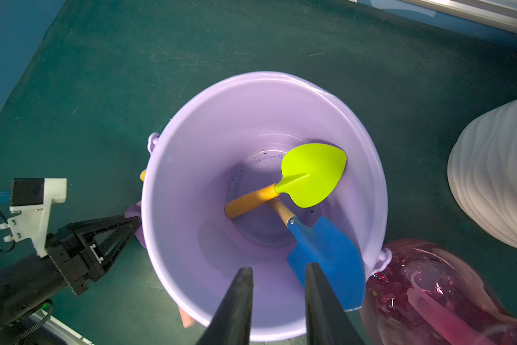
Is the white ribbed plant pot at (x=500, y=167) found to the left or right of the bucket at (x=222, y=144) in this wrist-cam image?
right
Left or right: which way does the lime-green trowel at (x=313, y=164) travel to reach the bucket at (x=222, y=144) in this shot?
left
